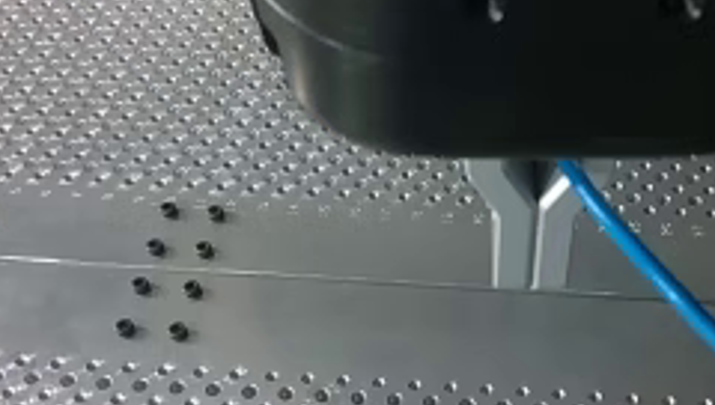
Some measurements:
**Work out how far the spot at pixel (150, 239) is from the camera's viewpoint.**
57.9 cm

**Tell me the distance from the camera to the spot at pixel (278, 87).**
67.1 cm

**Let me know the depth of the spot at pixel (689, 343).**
50.0 cm

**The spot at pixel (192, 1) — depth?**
74.4 cm

